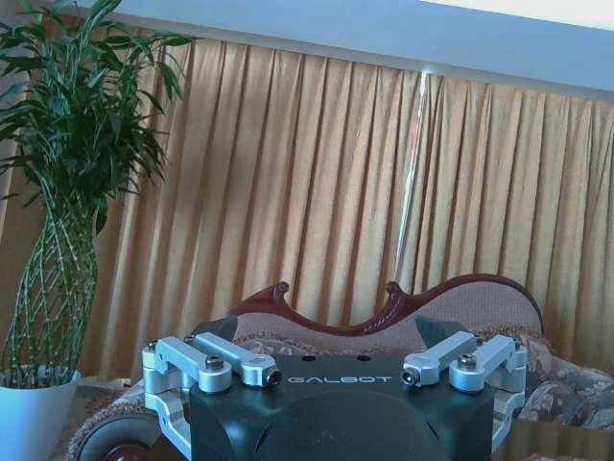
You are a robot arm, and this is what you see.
| camera range to point column 504, row 106 (feet) | 8.5 |
| range to point column 445, row 300 (feet) | 6.3 |
| point column 431, row 134 z-depth (feet) | 8.3 |
| point column 435, row 157 camera range (feet) | 8.3 |
| point column 20, row 18 camera range (feet) | 7.4 |
| point column 177, row 110 depth (feet) | 8.0 |
| point-to-point distance point column 435, row 157–point column 504, row 106 (feet) | 2.0 |
